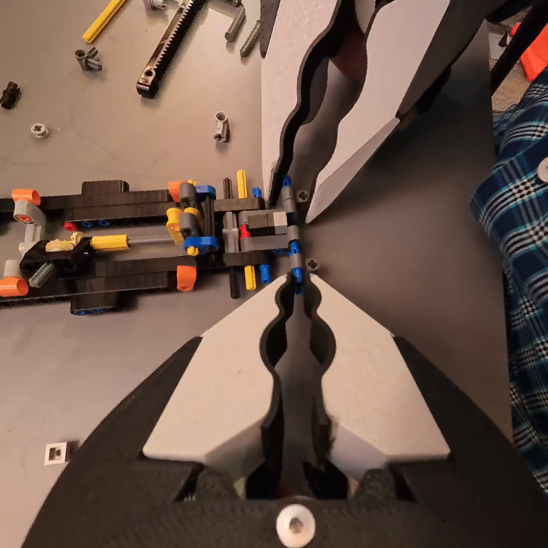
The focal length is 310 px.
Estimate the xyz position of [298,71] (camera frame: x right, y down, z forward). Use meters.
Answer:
(0.012, -0.089, 0.152)

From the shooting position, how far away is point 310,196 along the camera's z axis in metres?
0.17

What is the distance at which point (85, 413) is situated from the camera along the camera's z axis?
14.1 cm

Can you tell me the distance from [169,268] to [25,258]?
61mm

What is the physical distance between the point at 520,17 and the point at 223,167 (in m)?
1.79

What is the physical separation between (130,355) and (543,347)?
0.20 meters

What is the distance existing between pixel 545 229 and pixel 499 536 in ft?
0.39

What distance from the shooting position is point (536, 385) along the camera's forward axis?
0.14 meters

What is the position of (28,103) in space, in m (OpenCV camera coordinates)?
(-0.144, -0.098, 0.213)

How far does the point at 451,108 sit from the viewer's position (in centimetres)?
22.0

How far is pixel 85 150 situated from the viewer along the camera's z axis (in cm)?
20.0

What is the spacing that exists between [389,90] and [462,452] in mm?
141

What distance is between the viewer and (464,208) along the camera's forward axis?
0.19 m

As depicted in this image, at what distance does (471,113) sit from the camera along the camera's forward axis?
219 mm

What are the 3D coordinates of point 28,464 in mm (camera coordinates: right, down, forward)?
(-103, 82, 132)

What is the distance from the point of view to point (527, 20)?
493 millimetres

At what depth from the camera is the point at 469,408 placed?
2.59 inches

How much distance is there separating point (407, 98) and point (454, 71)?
0.14 m
